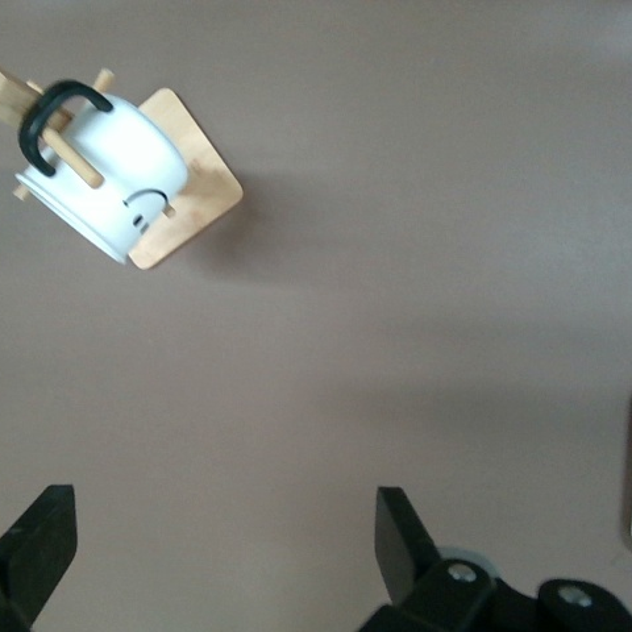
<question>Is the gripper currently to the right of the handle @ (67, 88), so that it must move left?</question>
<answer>Yes.</answer>
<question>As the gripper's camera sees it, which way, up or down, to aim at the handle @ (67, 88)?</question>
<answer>Up.</answer>
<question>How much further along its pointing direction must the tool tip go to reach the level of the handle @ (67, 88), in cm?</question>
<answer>About 16.7 centimetres.</answer>
